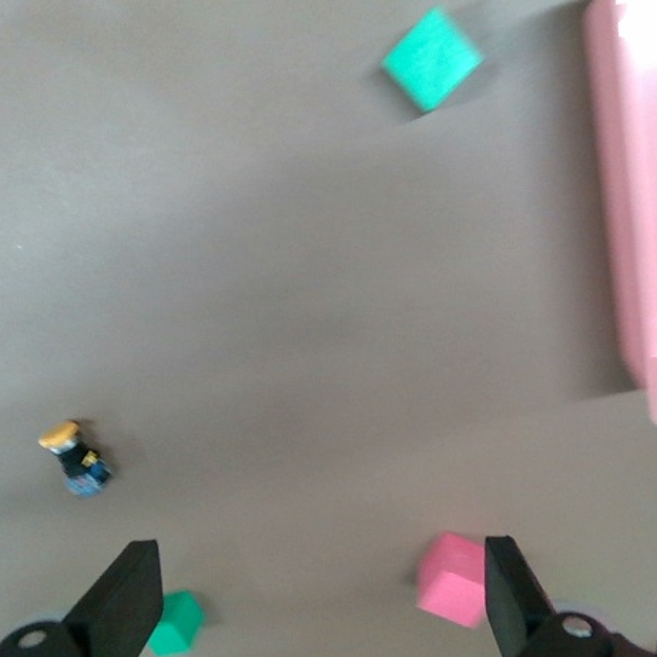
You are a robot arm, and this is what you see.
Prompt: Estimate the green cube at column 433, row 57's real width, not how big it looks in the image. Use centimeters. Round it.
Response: 5 cm

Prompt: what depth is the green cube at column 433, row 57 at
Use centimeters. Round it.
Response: 39 cm

